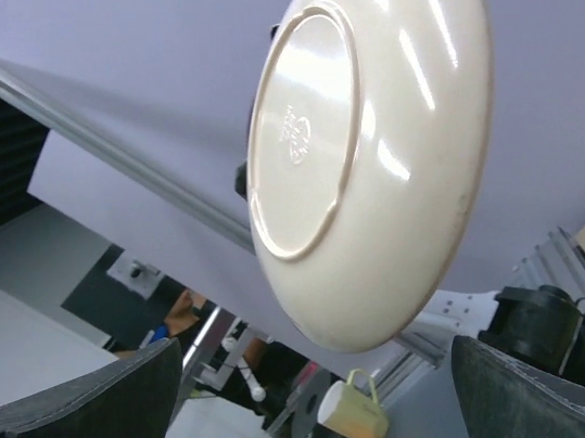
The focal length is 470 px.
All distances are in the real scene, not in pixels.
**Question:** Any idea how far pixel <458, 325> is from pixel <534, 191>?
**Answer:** 30.9 centimeters.

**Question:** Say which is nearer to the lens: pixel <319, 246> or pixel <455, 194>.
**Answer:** Pixel <455, 194>.

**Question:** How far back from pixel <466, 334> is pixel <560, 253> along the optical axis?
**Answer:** 18.2 centimeters.

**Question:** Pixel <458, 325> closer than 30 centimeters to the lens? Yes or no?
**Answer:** No.

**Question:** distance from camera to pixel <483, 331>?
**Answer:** 47.2 centimeters.

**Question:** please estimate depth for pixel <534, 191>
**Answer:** 69.3 centimeters.

